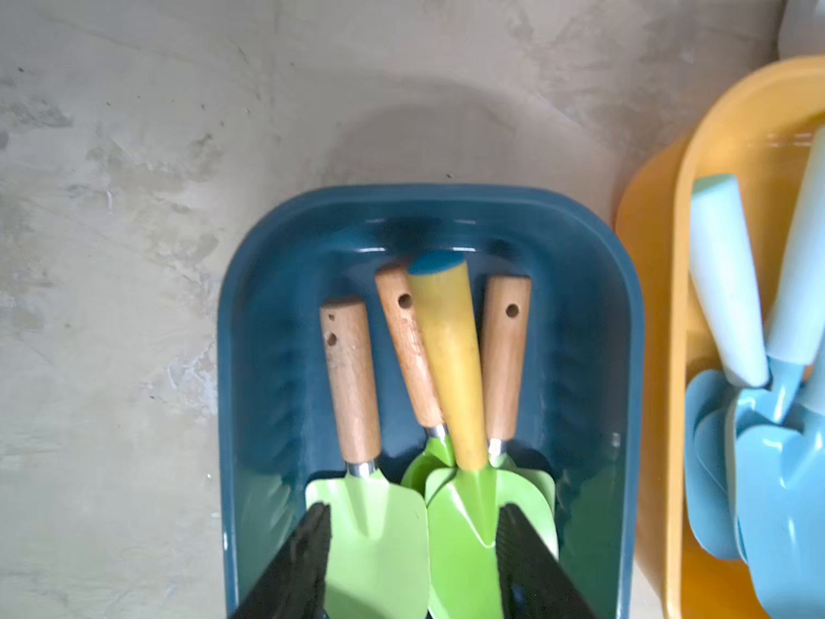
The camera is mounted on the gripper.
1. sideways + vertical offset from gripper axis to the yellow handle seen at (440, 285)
right: 0.7 centimeters / up: 3.3 centimeters
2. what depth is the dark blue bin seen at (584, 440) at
approximately 17.2 centimeters
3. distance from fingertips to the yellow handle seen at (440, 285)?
approximately 7.9 centimeters
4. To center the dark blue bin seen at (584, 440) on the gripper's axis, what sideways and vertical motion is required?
right: 7.7 centimeters / down: 3.9 centimeters
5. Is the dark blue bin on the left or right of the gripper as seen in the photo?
right
